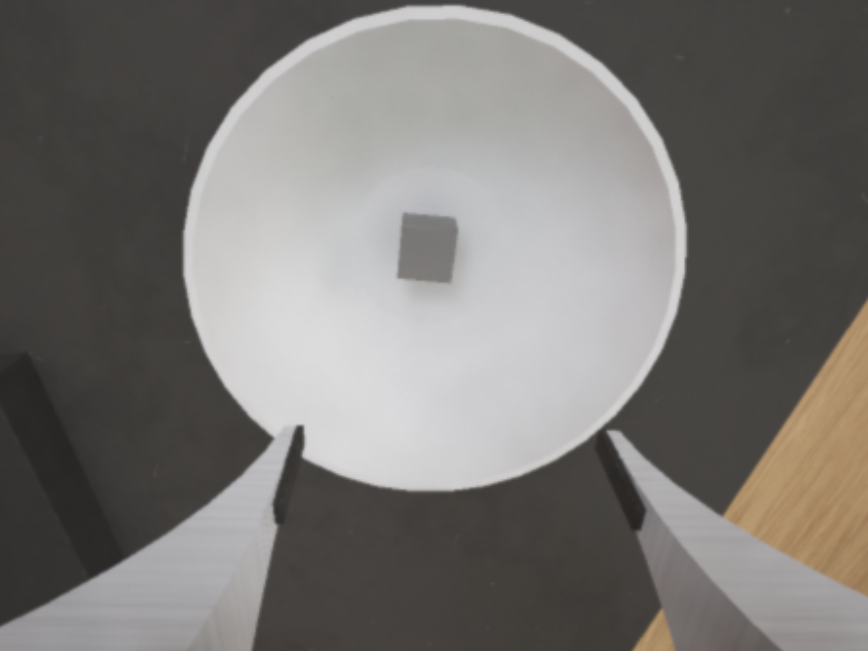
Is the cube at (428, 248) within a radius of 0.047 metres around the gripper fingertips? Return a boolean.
false
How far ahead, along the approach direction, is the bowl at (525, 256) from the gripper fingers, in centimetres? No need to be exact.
That'd be 13 centimetres.
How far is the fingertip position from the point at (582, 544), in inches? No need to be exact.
9 inches in a straight line.
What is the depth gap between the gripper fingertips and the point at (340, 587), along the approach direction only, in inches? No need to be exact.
5 inches along the approach axis.
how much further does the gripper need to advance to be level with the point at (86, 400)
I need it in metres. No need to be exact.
0.13 metres forward.
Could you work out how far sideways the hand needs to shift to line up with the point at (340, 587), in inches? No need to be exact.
Approximately 2 inches left.
